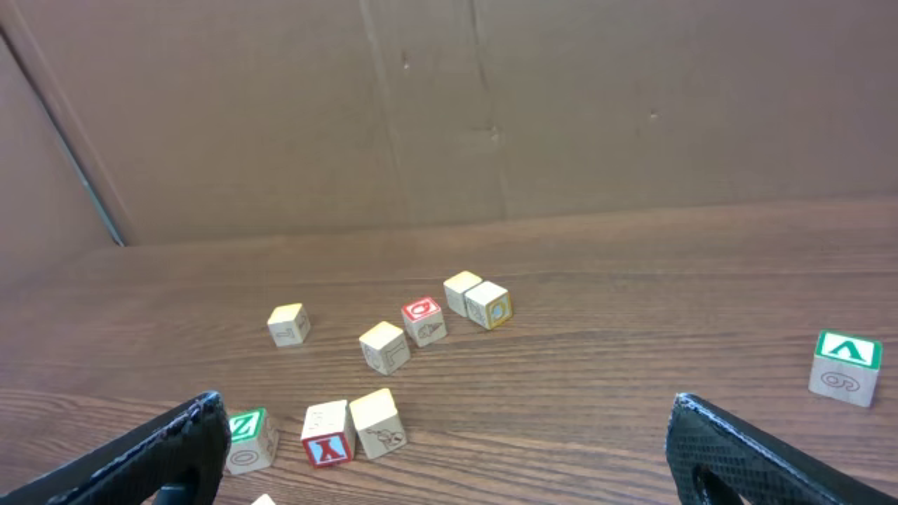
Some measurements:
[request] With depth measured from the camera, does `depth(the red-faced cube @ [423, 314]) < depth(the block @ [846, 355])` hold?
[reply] No
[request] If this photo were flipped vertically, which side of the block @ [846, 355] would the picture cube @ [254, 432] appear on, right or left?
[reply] Left
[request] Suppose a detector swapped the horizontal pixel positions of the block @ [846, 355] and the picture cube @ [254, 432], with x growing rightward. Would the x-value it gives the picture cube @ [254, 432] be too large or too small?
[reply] Too large
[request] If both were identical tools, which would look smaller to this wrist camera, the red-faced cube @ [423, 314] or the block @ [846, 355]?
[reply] The red-faced cube
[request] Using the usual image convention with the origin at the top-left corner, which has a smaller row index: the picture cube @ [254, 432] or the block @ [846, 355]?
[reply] The block
